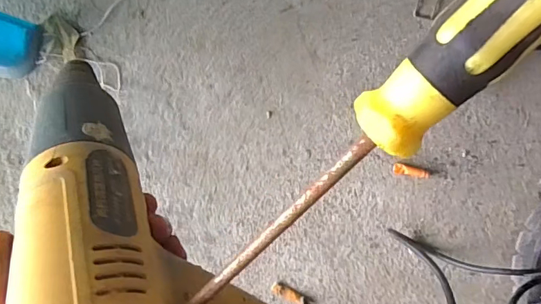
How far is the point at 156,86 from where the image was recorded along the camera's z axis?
495 millimetres

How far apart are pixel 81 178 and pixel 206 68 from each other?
26.7cm

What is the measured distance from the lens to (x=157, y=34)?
0.490 metres

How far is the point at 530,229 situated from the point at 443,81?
38.0cm

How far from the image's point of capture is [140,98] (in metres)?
0.498

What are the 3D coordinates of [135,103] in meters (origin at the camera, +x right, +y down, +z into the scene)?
(-0.144, -0.051, 0.499)

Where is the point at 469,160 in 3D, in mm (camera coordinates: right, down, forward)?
(197, 9, 461)

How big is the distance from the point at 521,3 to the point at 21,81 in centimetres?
51.8

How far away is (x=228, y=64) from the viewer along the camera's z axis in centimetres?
48.3

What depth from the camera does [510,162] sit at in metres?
0.457

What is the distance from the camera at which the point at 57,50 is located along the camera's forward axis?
0.501 meters

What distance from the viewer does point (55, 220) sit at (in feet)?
0.719

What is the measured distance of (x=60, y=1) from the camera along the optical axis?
19.68 inches

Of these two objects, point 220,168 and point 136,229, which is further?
point 220,168

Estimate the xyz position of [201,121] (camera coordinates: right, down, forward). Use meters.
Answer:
(-0.073, -0.032, 0.492)

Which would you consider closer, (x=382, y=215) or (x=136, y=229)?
(x=136, y=229)

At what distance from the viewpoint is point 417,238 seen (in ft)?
1.550

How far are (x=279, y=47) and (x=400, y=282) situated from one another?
0.273 metres

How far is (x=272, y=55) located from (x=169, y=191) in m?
0.182

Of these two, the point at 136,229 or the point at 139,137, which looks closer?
the point at 136,229

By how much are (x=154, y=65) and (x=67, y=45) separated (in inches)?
3.87
